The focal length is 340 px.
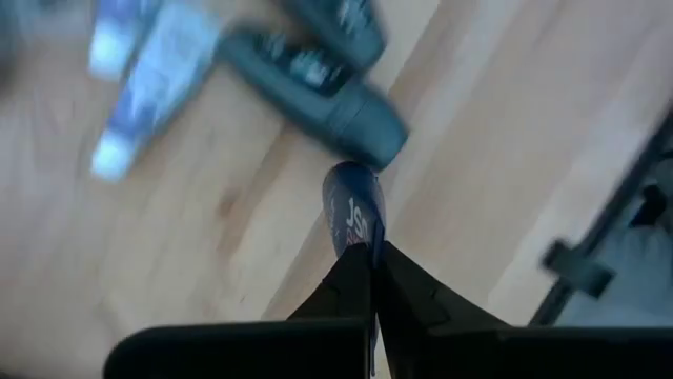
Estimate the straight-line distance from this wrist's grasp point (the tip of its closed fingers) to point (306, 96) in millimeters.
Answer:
93

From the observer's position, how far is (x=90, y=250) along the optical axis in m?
0.202

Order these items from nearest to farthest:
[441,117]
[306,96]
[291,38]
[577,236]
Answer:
[306,96], [291,38], [441,117], [577,236]

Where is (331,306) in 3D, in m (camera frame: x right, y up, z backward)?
(-0.001, -0.022, -0.065)

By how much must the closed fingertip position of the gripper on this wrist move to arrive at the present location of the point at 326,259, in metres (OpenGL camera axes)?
(-0.019, -0.025, -0.115)

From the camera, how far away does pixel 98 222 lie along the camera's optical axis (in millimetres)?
200

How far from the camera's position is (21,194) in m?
0.191

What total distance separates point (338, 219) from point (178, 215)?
12.3 centimetres

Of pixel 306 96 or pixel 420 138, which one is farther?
pixel 420 138

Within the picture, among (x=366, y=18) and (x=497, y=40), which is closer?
(x=366, y=18)

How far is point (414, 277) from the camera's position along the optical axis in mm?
78

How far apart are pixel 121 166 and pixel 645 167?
350 mm

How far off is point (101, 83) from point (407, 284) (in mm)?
202

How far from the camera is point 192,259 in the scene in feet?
0.696

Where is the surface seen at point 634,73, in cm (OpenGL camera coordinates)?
(20.5, 8.3, -23.4)

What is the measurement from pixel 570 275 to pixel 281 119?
0.234 metres

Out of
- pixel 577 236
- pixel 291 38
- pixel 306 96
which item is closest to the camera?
pixel 306 96

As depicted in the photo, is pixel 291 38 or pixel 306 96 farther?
pixel 291 38

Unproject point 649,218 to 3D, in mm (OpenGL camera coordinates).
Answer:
(236, -19, -256)

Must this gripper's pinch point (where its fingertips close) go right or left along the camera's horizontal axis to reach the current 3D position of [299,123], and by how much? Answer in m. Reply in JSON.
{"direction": "left", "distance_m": 0.031}

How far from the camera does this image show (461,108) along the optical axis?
0.221m

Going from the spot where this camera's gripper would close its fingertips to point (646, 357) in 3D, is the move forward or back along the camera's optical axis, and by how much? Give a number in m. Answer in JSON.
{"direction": "back", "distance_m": 0.074}

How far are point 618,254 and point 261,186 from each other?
27.2cm

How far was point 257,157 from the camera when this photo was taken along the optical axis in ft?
0.679

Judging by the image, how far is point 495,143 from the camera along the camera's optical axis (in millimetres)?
228

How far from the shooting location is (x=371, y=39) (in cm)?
18.4

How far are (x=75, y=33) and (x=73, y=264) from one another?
0.131 metres
